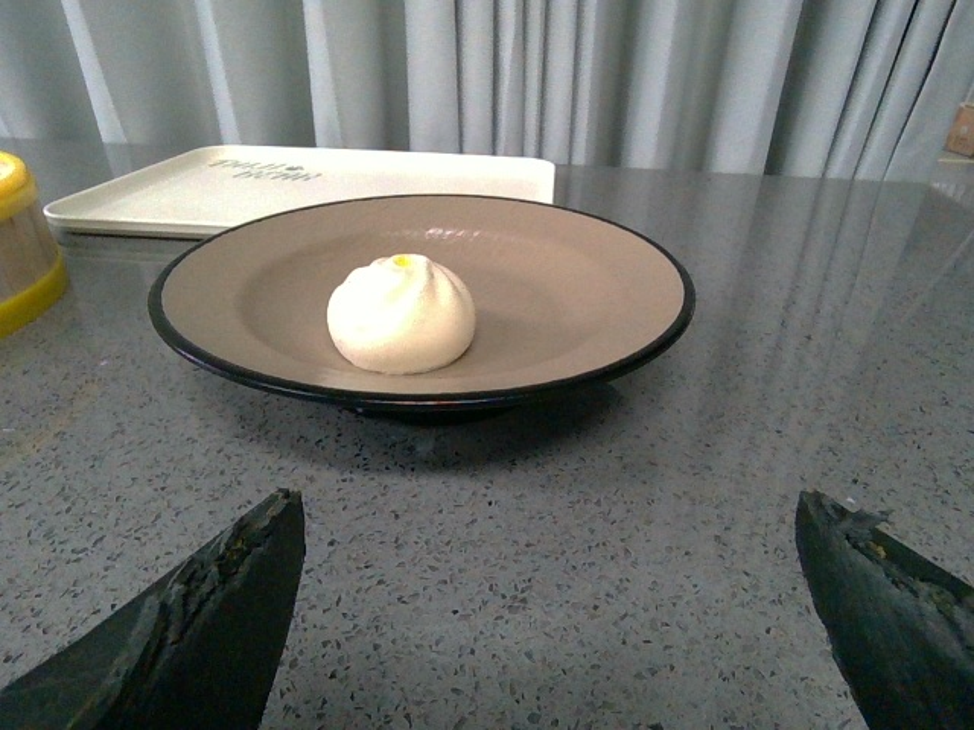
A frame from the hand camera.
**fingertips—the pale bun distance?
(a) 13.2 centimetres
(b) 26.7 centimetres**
a

